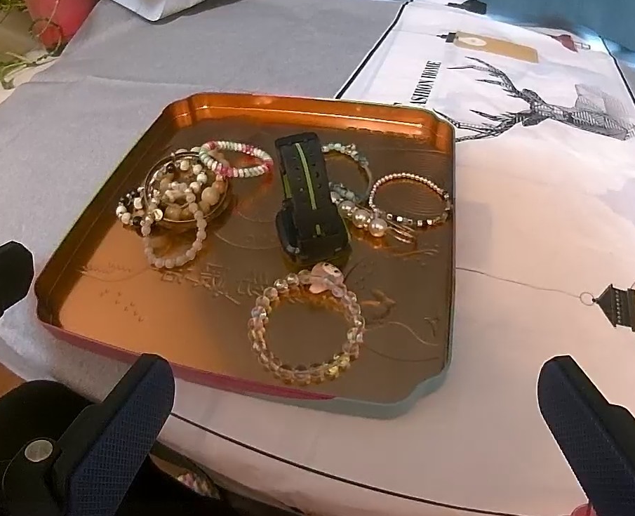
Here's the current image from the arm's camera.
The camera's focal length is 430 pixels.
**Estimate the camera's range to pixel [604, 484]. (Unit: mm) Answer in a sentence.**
Along the camera's viewing axis, pixel [604, 484] is 61 millimetres out.

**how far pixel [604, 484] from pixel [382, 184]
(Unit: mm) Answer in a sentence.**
The distance of pixel [604, 484] from pixel [382, 184] is about 257 millimetres.

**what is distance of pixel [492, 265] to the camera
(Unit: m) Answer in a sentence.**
Seen from the camera, pixel [492, 265] lies at a depth of 0.244 metres.

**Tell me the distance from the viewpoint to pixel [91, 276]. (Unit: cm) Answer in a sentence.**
Seen from the camera, pixel [91, 276] lies at a depth of 25.8 centimetres.

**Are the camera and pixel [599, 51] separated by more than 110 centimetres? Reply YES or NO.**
NO.

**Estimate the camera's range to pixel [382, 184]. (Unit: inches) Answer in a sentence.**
Pixel [382, 184] appears at a camera distance of 11.8 inches.

